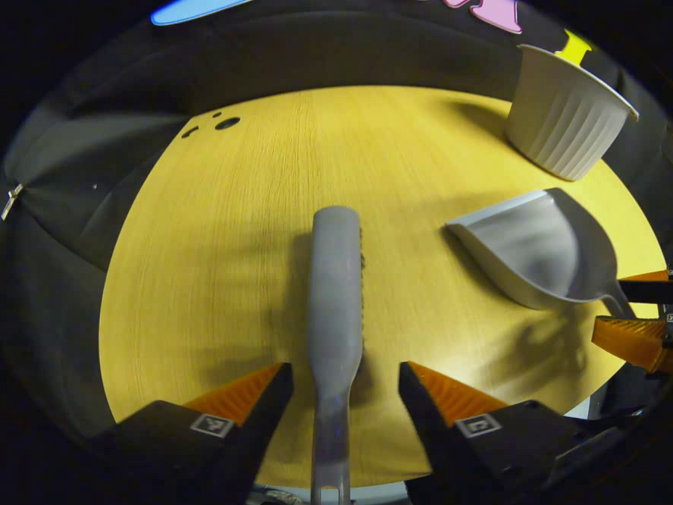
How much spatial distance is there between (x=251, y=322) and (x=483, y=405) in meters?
0.18

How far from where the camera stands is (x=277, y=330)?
7.29 inches

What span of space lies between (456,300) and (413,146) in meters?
0.25

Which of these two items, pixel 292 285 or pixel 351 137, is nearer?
pixel 292 285

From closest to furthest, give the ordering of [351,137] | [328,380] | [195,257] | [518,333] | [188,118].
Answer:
[328,380]
[518,333]
[195,257]
[351,137]
[188,118]

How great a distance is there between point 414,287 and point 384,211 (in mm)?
96

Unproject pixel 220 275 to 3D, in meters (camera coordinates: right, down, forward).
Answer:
(-0.113, 0.025, 0.216)

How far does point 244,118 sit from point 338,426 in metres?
0.55

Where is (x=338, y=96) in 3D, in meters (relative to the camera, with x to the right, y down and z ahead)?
(0.000, -0.378, 0.418)

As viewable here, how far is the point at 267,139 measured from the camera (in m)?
0.34

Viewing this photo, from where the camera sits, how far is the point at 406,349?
0.554 ft

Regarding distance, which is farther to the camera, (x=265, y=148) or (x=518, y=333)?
(x=265, y=148)

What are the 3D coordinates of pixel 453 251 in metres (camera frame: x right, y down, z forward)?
(0.111, -0.002, 0.212)

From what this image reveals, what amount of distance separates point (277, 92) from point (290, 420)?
66.7 centimetres

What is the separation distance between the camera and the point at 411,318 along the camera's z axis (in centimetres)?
18.2

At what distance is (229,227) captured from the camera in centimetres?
24.7

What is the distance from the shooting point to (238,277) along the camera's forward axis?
21.3 cm

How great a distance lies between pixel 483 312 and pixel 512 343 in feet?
0.15

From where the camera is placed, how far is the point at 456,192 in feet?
0.82

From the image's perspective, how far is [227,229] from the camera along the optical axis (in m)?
0.25

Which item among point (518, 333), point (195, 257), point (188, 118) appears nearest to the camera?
point (518, 333)

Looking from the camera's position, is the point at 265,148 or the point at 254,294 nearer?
the point at 254,294

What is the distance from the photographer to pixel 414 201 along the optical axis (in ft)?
0.81
